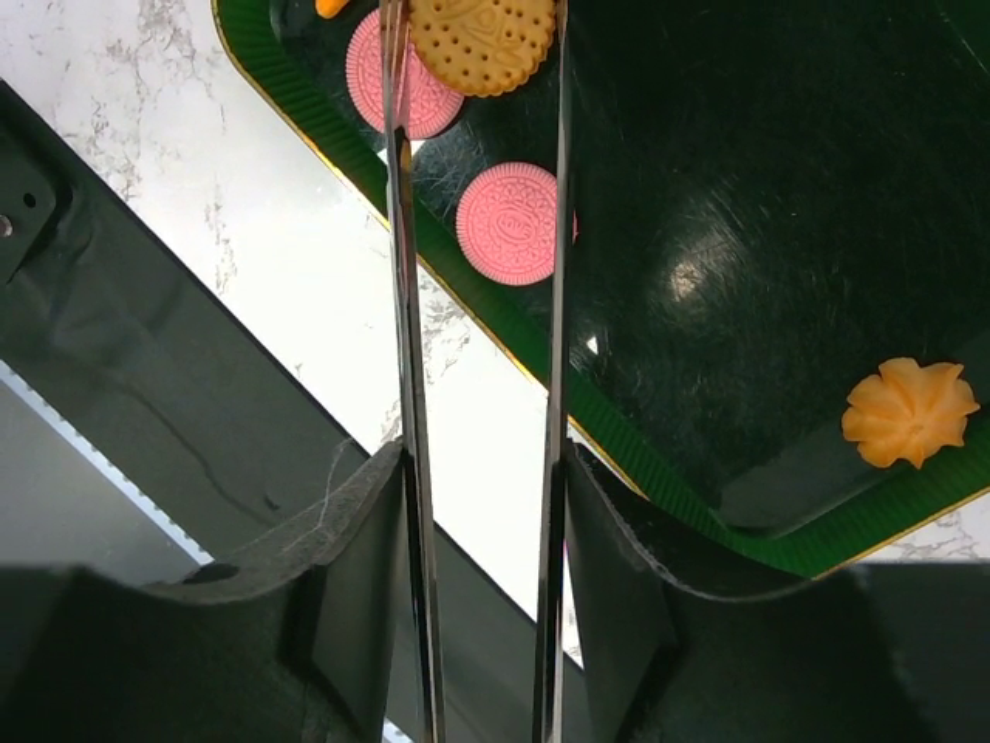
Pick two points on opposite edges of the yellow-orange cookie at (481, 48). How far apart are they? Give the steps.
Actual span ≈ 4.3 cm
Edge pixels: (416, 48), (548, 48)
Span in pixels = 548 - 416 = 132 px
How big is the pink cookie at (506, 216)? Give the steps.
Actual span ≈ 4.3 cm
Edge pixels: (506, 164), (506, 284)
Span in pixels = 284 - 164 = 120 px
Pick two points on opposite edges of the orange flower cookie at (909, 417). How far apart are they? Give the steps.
Actual span ≈ 3.7 cm
Edge pixels: (908, 460), (912, 359)
Span in pixels = sqrt((912 - 908)^2 + (460 - 359)^2) = 101 px
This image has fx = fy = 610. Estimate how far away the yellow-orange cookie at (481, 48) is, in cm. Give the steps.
Depth = focal length * actual span / span in pixels = 610 * 4.3 / 132 = 19.9 cm
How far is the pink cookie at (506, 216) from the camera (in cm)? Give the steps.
Depth = focal length * actual span / span in pixels = 610 * 4.3 / 120 = 21.9 cm
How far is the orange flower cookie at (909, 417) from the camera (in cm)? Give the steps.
Depth = focal length * actual span / span in pixels = 610 * 3.7 / 101 = 22.3 cm
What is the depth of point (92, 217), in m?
0.268
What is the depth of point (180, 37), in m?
0.234
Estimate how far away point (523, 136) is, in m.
0.217
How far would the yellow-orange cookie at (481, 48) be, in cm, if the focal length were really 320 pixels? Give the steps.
Depth = focal length * actual span / span in pixels = 320 * 4.3 / 132 = 10.4 cm
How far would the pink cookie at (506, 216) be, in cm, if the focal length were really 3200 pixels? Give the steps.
Depth = focal length * actual span / span in pixels = 3200 * 4.3 / 120 = 114.7 cm
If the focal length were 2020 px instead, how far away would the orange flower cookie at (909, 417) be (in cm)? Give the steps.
Depth = focal length * actual span / span in pixels = 2020 * 3.7 / 101 = 74.0 cm
